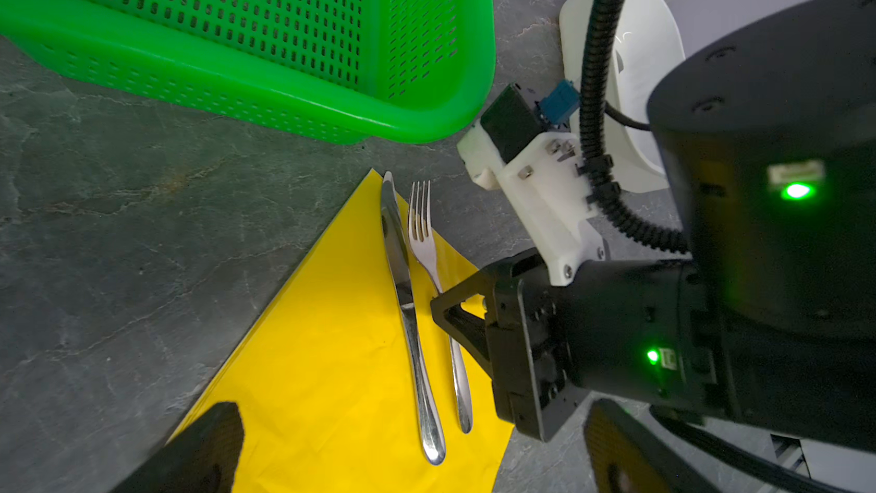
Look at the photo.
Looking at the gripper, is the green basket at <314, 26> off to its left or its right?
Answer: left
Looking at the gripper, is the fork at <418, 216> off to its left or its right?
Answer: right
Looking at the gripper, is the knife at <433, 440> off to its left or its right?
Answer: right
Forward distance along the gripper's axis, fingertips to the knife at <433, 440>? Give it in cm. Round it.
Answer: approx. 9 centimeters
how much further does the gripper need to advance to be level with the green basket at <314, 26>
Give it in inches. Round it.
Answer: approx. 9 inches
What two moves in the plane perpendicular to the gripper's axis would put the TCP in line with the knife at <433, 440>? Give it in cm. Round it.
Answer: 2 centimeters to the right, 14 centimeters down
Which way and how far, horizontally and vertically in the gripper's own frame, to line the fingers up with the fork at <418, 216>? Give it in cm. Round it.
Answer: 1 centimeter to the right, 3 centimeters down
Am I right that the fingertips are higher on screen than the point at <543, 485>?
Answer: yes
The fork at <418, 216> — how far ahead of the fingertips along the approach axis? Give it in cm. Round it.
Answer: approx. 18 centimeters
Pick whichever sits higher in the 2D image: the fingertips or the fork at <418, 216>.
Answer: the fork at <418, 216>
